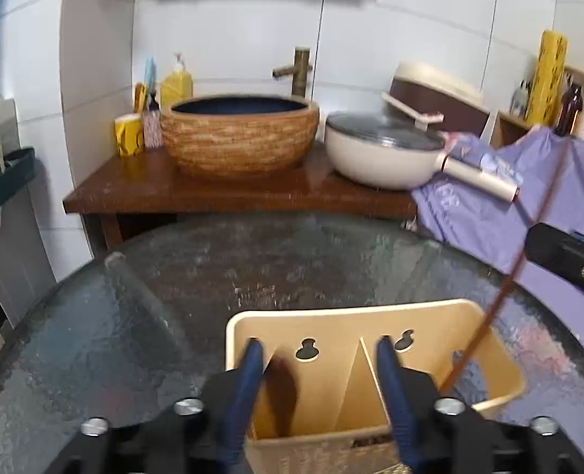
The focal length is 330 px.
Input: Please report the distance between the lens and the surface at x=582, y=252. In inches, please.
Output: 3.6 inches.
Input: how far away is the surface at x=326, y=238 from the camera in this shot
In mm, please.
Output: Roughly 529 millimetres.
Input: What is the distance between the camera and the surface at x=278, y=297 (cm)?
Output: I'd estimate 40.4 centimetres.
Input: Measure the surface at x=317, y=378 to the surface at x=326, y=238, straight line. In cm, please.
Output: That's roughly 35.4 centimetres.
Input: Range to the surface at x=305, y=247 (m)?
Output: I'd say 0.504 metres.
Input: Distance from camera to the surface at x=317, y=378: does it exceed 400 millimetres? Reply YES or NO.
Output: NO
